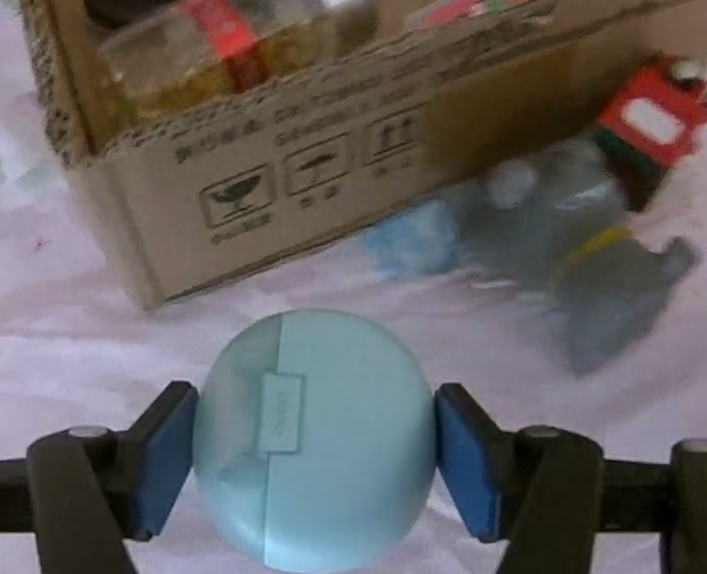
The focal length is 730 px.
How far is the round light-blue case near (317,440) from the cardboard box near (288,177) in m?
0.087
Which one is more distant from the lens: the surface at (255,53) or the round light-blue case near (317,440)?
surface at (255,53)
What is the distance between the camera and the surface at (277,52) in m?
0.211
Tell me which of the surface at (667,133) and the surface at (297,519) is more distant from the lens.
surface at (667,133)
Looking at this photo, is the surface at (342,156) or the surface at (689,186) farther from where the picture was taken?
surface at (689,186)
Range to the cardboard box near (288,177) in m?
0.195
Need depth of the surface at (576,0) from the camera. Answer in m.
0.189
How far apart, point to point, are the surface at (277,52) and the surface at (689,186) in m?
0.163
